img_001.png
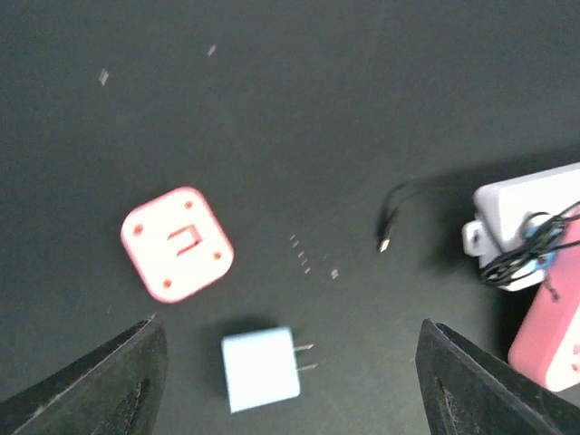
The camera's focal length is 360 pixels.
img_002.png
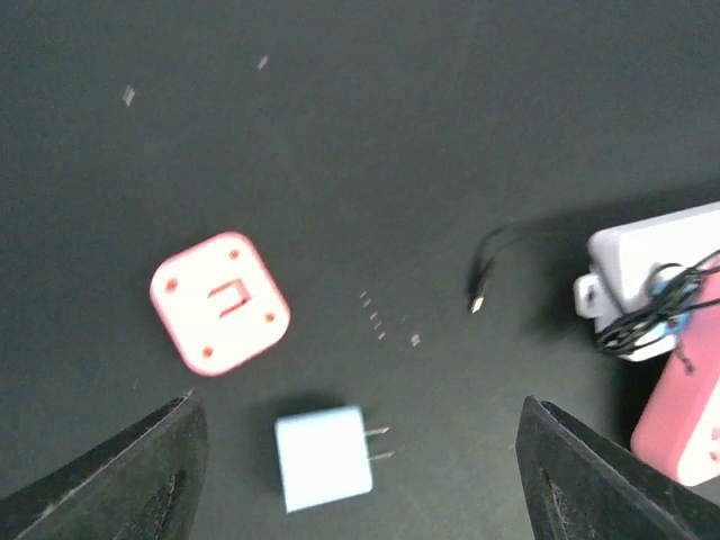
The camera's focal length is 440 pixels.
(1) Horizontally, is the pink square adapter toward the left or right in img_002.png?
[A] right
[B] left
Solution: [B] left
